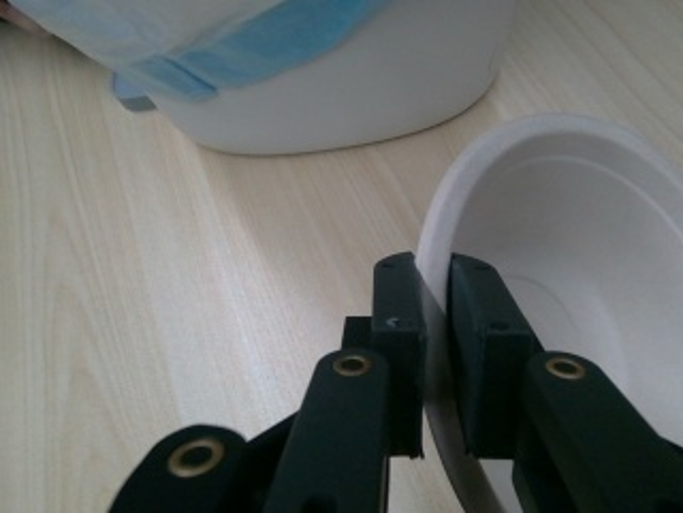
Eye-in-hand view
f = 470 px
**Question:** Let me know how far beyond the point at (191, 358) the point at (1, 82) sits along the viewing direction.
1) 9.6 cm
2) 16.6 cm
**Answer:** 1

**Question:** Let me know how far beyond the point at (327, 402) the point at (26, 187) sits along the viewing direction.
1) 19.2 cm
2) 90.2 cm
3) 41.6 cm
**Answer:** 1

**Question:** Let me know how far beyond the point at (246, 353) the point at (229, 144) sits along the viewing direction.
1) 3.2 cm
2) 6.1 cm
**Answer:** 1

